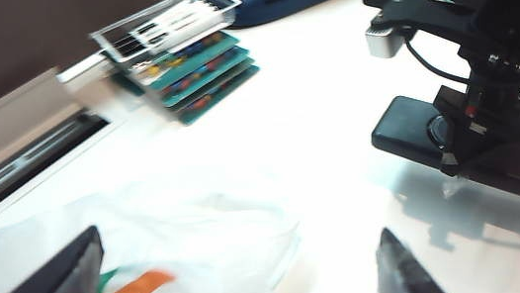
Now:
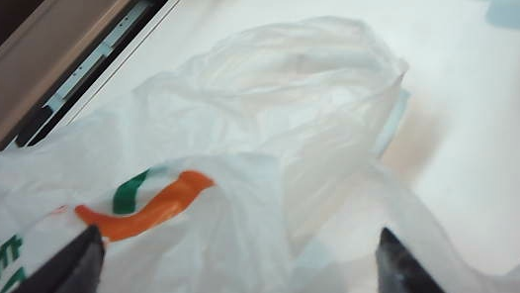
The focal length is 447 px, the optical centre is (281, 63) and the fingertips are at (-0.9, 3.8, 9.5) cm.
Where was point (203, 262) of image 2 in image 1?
out of view
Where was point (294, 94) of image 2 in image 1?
[213, 227]
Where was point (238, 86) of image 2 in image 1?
[166, 214]
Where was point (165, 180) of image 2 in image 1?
[130, 278]
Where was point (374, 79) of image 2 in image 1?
[276, 223]
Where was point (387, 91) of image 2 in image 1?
[285, 234]
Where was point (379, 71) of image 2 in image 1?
[280, 217]
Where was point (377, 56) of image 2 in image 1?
[280, 205]
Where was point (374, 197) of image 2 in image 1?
out of view
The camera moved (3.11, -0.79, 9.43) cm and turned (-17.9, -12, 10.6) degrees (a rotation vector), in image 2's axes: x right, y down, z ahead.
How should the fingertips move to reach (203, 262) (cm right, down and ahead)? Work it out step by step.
Same point in image 1: out of view, so can't triangulate
Depth ≈ 15.4 cm
Right of the camera = (x − centre x) × depth / focal length = (203 − 281) × 15.4 / 447 = -2.7 cm
Down from the camera = (y − centre y) × depth / focal length = (262 − 63) × 15.4 / 447 = 6.9 cm
Offset = (right, down, depth) − fingertips = (-2.7, 6.9, 15.4) − (-0.9, 3.8, 9.5) = (-1.8, 3.1, 5.9) cm
Is that point where the fingertips would close? no
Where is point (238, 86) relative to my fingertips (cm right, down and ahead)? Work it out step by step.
Same point in image 1: (166, 214)
Lens distortion: small
Without the rotation = (166, 214) rotated by (17.9, 12, -10.6) degrees = (281, 76)
Shift in x = 281 − 238 = 43 px
Pixels from centre = 281 − 281 = 0 px
Depth = (focal length × move right − pixels from centre × move ahead) / shift = (447 × 3.11 − 0 × 9.43) / 43 = (1390.17 − 0) / 43 = 1390.17 / 43 = 32.3 cm
Right of the camera = (x − centre x) × depth / focal length = (238 − 281) × 32.3 / 447 = -3.1 cm
Down from the camera = (y − centre y) × depth / focal length = (86 − 63) × 32.3 / 447 = 1.7 cm
Offset = (right, down, depth) − fingertips = (-3.1, 1.7, 32.3) − (-0.9, 3.8, 9.5) = (-2.2, -2.1, 22.8) cm
Is that point where the fingertips would close? no
